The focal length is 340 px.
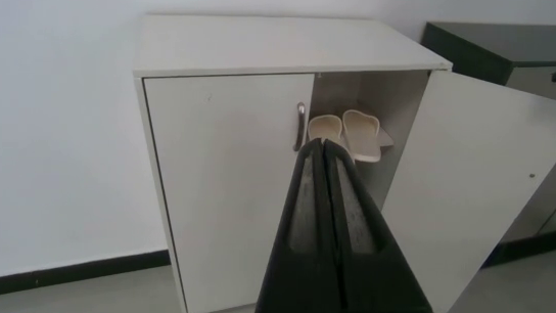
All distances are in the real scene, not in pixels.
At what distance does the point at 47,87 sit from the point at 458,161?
0.789m

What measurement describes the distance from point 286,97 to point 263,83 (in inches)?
1.73

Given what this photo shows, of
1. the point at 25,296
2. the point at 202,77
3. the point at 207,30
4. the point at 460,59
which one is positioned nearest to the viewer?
the point at 202,77

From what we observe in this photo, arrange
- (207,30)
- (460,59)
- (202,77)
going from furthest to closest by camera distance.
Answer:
(460,59) → (207,30) → (202,77)

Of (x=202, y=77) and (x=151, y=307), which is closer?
(x=202, y=77)

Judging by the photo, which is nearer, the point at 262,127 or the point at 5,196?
the point at 262,127

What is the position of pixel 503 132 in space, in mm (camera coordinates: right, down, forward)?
(377, -40, 540)

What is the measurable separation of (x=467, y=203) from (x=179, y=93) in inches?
22.19

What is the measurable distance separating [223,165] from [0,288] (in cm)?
82.2

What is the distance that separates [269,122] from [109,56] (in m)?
0.367

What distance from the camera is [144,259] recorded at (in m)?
0.980

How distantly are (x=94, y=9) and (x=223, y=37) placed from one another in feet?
0.838

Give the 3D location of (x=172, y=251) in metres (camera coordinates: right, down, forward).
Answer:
(-0.190, 0.171, 0.607)

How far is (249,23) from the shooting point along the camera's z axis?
2.035 feet

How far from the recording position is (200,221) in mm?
586

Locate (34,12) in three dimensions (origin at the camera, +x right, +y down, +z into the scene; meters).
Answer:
(-0.410, -0.242, 0.590)

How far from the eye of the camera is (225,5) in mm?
653

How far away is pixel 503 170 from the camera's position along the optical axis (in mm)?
570

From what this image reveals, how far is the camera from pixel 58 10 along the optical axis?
1.959 feet

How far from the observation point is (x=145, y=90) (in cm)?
42.2

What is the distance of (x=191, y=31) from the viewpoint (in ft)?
1.828

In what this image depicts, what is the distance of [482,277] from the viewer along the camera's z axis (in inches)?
43.55

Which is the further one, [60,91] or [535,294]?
[535,294]
